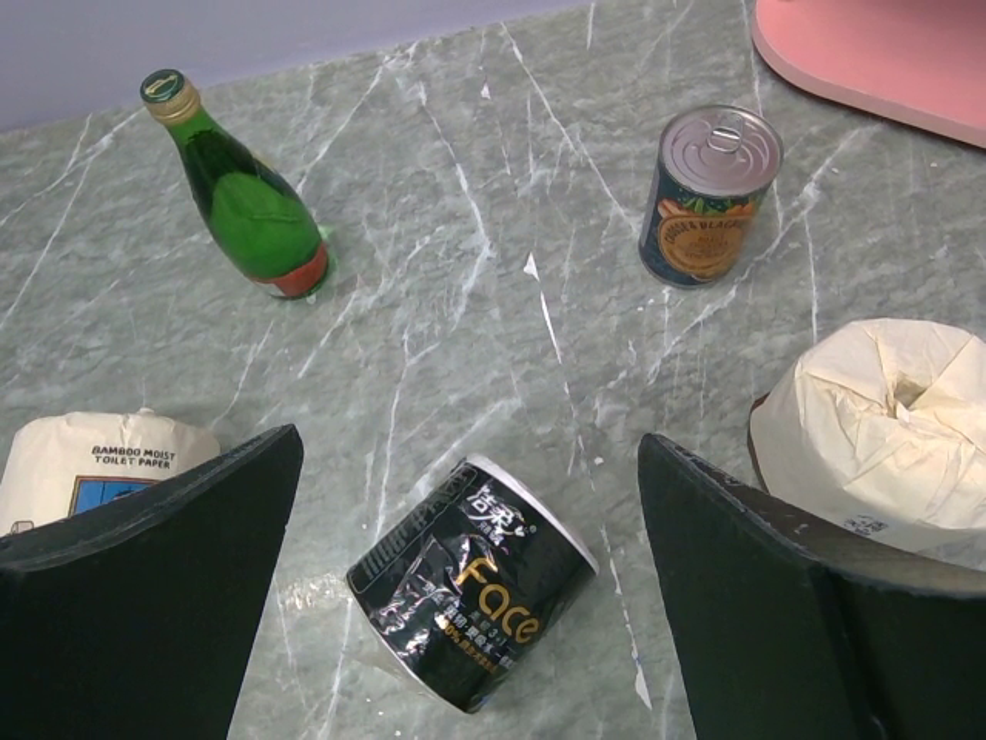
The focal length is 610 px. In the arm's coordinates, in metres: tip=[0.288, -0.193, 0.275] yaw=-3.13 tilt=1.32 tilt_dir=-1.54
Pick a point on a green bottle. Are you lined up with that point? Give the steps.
Green bottle: at (258, 219)
Going straight down, the gripper lands at: (498, 551)
Error right in the image ≈ -0.165 m
Error up in the image ≈ 0.215 m
Image right, in the arm's axes = (cos(yaw), sin(yaw)) = (cos(-3.13), sin(-3.13)) = (-1.000, -0.012)
Image up, in the arm's axes = (-sin(yaw), cos(yaw)) = (0.012, -1.000)
Move = error right · image right + error up · image up = -0.165 · (-1.000, -0.012) + 0.215 · (0.012, -1.000) = (0.168, -0.213) m
Target = tip + move = (0.288, -0.193) + (0.168, -0.213) = (0.456, -0.406) m
Length of the move = √(0.168² + (-0.213)²) = 0.271 m
Lined up (within 0.02 m)? 0.271 ≥ 0.02, so no
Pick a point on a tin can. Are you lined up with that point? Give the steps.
Tin can: at (720, 154)
Going straight down, the gripper lands at: (498, 551)
Error right in the image ≈ 0.136 m
Error up in the image ≈ 0.234 m
Image right, in the arm's axes = (cos(yaw), sin(yaw)) = (cos(-3.13), sin(-3.13)) = (-1.000, -0.012)
Image up, in the arm's axes = (-sin(yaw), cos(yaw)) = (0.012, -1.000)
Move = error right · image right + error up · image up = 0.136 · (-1.000, -0.012) + 0.234 · (0.012, -1.000) = (-0.133, -0.236) m
Target = tip + move = (0.288, -0.193) + (-0.133, -0.236) = (0.155, -0.429) m
Length of the move = √((-0.133)² + (-0.236)²) = 0.271 m
Lined up (within 0.02 m)? 0.271 ≥ 0.02, so no
